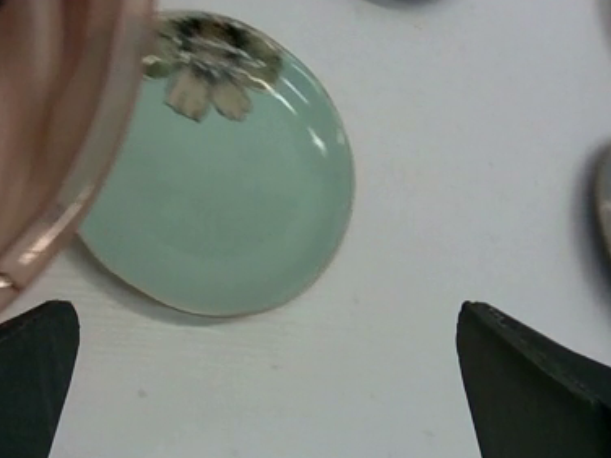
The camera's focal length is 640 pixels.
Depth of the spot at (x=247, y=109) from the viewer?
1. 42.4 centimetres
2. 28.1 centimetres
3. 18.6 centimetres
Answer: 1
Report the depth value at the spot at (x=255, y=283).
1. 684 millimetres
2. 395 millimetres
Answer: 2
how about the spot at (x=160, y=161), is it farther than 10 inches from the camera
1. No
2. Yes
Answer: 2
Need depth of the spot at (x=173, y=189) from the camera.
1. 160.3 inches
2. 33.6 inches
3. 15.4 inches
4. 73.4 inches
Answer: 3
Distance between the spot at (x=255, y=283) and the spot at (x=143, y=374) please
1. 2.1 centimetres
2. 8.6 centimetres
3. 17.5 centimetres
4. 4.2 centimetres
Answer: 2
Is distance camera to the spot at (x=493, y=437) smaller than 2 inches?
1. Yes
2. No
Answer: 2
